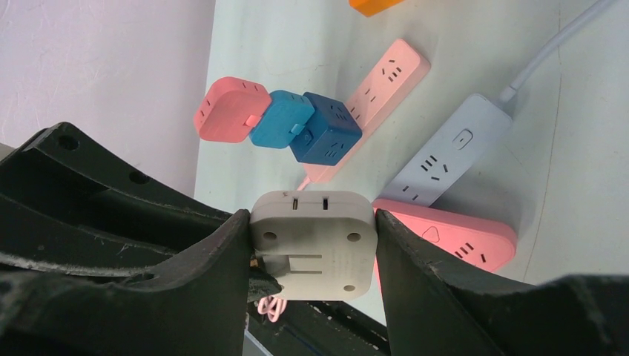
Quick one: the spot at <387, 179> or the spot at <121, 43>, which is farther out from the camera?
the spot at <121, 43>
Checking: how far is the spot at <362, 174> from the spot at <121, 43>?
61.0 cm
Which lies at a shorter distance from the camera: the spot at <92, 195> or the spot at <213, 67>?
the spot at <92, 195>
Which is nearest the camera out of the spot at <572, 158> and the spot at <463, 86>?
the spot at <572, 158>
